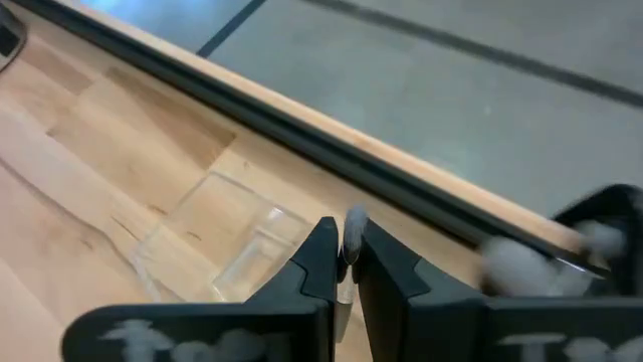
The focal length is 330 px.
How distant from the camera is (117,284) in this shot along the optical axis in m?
0.22

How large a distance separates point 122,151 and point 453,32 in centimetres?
134.1

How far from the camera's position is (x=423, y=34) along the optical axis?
129.0cm

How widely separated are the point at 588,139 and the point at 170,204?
1.22 metres

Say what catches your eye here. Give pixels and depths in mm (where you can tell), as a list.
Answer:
- clear holder (216, 251)
- thin stick (354, 229): 97 mm

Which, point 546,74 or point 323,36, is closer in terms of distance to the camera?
point 546,74

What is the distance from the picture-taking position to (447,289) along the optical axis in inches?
2.43

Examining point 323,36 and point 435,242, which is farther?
point 323,36

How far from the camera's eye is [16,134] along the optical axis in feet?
0.97

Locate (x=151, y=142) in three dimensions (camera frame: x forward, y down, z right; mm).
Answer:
(273, -30, -142)

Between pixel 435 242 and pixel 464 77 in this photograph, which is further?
pixel 464 77

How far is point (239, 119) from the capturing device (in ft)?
0.88

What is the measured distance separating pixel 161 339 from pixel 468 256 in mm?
201

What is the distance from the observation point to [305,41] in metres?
1.36

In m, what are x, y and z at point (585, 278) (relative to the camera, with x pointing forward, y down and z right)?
(0.166, 0.052, 0.137)

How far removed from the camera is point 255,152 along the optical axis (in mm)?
255

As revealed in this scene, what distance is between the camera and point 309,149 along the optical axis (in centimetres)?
23.7

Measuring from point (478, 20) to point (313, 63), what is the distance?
27.04 inches
